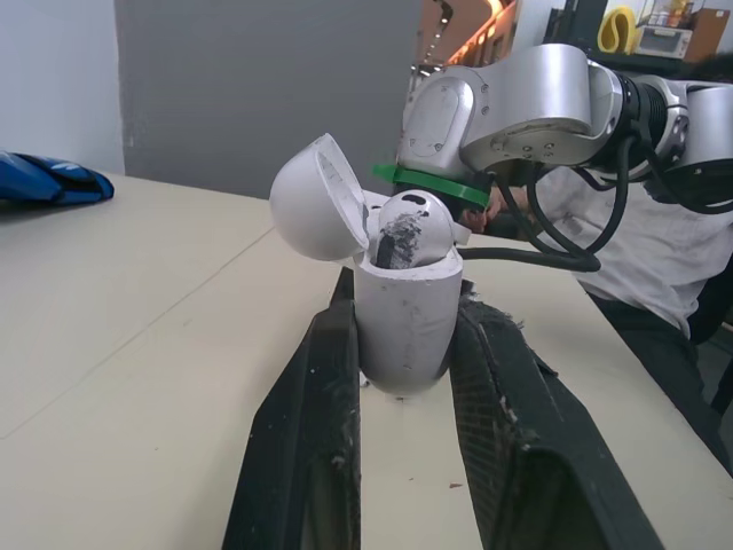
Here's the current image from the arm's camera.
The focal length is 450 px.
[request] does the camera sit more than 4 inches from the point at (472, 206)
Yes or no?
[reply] yes
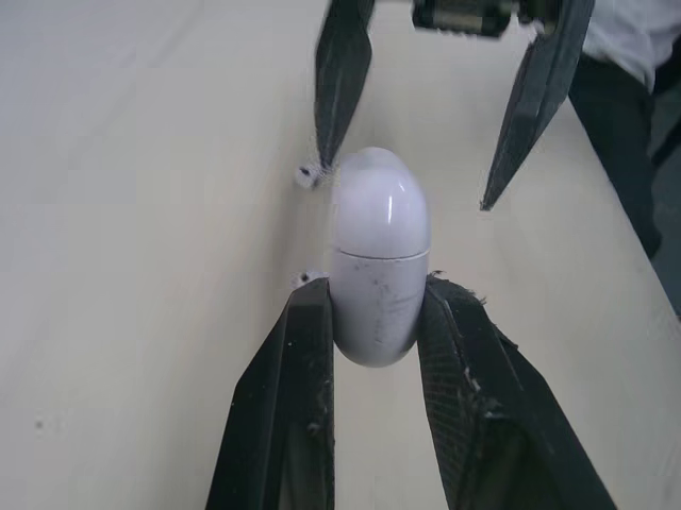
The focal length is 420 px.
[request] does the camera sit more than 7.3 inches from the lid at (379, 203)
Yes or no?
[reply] no
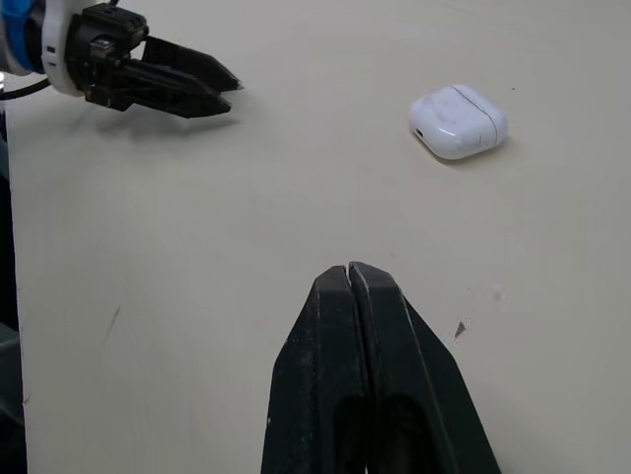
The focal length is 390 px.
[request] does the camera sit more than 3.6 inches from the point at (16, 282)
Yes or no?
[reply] yes
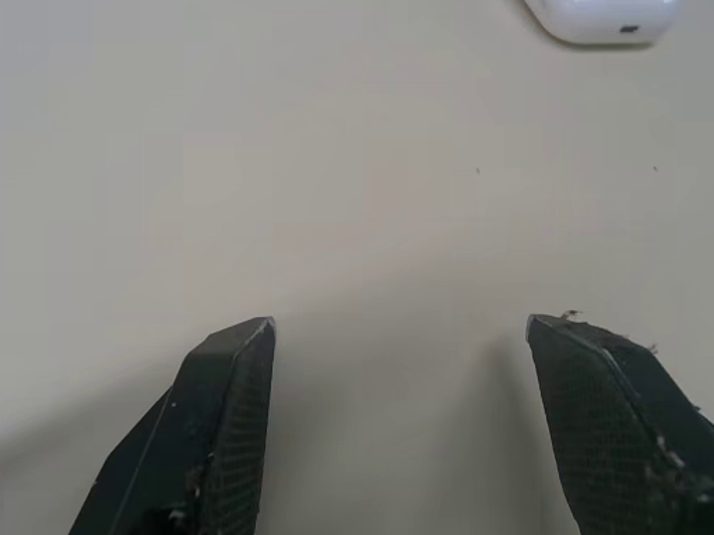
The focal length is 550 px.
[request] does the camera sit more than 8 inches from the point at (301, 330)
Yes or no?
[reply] no
